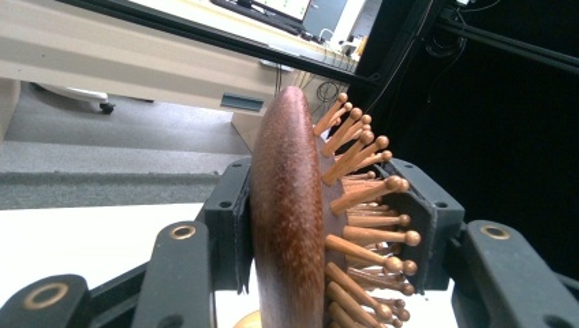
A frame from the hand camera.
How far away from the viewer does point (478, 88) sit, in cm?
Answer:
Its depth is about 116 cm.
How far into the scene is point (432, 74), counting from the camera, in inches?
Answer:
Roughly 51 in from the viewpoint.
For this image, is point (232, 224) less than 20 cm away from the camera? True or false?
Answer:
True.
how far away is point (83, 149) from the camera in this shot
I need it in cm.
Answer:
Somewhere near 128 cm.
